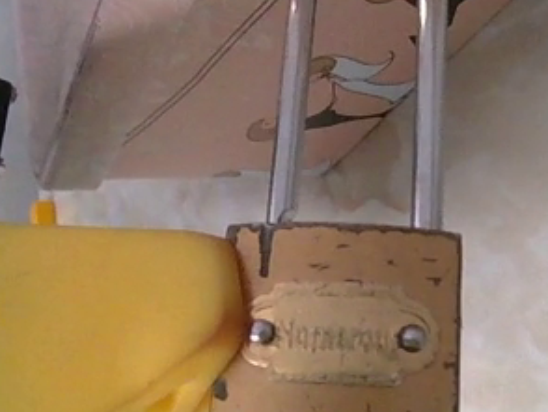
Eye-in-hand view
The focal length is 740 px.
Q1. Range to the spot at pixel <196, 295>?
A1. The camera is 8.7 centimetres from the spot at pixel <196, 295>.

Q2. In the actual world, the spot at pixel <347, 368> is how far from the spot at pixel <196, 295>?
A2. That's roughly 2.0 centimetres.

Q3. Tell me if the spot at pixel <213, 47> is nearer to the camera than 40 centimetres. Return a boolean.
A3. true

